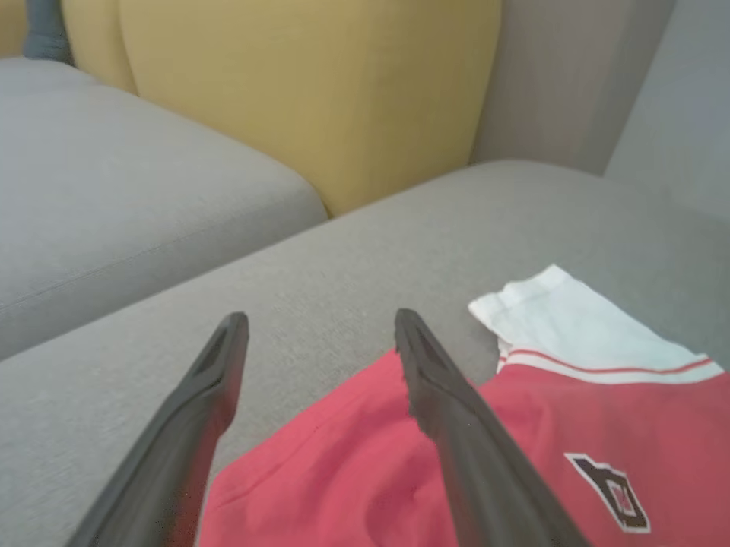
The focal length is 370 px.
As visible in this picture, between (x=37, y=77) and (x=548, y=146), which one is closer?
(x=548, y=146)

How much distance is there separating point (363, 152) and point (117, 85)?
1286 millimetres

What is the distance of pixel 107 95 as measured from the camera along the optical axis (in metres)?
0.994

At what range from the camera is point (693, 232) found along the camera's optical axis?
45.2 centimetres

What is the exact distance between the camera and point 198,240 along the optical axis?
468mm

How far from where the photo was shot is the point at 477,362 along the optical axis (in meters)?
0.256

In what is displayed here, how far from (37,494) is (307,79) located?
1.994ft

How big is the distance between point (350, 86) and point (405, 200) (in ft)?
0.659

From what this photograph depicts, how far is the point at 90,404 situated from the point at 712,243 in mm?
601

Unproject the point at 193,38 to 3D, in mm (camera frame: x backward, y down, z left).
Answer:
(-802, -532, 384)

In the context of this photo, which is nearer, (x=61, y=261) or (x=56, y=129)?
(x=61, y=261)

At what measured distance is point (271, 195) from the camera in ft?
1.822

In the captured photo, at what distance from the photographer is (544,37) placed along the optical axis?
63.5 cm

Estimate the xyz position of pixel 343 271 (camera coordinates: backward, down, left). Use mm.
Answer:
(-337, -2, 20)

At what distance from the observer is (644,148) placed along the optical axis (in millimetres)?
808

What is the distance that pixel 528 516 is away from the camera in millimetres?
57

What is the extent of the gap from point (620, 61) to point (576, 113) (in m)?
0.088

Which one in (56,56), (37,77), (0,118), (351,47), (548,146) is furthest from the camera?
(56,56)

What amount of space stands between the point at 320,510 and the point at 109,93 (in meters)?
1.293

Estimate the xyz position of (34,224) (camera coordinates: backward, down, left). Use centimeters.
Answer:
(-40.7, -6.2, 40.7)

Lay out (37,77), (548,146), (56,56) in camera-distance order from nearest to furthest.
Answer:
1. (548,146)
2. (37,77)
3. (56,56)

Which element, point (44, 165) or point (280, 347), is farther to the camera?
point (44, 165)

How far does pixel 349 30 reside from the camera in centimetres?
50.9
